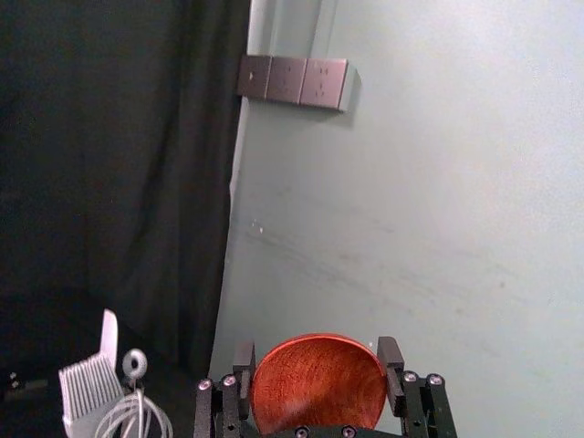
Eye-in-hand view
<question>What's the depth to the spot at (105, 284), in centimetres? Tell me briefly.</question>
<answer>The range from the camera to the spot at (105, 284) is 79.9 centimetres.</answer>
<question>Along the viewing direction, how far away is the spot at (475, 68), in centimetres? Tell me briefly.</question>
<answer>In camera coordinates, the spot at (475, 68) has a depth of 56.5 centimetres.</answer>
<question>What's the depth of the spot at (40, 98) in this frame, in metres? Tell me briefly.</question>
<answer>The spot at (40, 98) sits 0.609 metres from the camera.</answer>
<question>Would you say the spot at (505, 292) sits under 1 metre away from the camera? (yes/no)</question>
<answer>Yes</answer>
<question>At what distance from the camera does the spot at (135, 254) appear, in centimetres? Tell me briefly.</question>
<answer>The distance from the camera to the spot at (135, 254) is 81.3 centimetres.</answer>
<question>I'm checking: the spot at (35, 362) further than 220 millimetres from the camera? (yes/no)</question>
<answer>Yes</answer>
